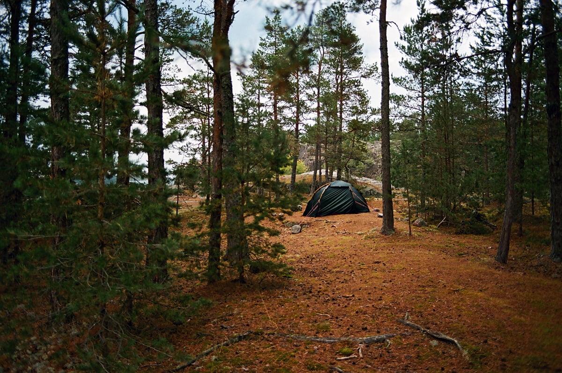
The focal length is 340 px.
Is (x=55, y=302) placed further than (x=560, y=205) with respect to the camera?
No

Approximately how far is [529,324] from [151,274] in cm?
421

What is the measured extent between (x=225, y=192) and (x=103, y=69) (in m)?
2.72

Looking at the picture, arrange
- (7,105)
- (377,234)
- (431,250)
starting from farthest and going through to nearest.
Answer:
(377,234)
(431,250)
(7,105)

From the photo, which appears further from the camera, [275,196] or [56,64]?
[275,196]

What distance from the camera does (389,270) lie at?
7.17 meters

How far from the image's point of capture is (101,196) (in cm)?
336

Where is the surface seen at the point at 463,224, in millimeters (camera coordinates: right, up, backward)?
(6668, -1374, -12219)

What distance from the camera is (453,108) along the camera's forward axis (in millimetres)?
13000

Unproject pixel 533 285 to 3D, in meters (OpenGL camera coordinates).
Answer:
(4.33, -1.69, -5.76)

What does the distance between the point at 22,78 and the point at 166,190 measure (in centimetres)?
368

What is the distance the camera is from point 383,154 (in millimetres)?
11023

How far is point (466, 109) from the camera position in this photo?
61.1 ft

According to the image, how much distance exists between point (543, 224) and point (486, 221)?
167 cm

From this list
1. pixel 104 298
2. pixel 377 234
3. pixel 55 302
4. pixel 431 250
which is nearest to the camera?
pixel 104 298

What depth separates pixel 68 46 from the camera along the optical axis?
4711 mm

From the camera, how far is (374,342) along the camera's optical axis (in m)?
4.08

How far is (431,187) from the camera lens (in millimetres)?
12438

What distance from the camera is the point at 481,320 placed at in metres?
4.25

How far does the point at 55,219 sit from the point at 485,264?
813 cm

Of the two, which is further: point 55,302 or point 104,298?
point 55,302

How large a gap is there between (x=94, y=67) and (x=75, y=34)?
13.0 inches

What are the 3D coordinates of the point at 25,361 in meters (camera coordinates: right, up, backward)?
(-2.36, -1.62, -3.10)
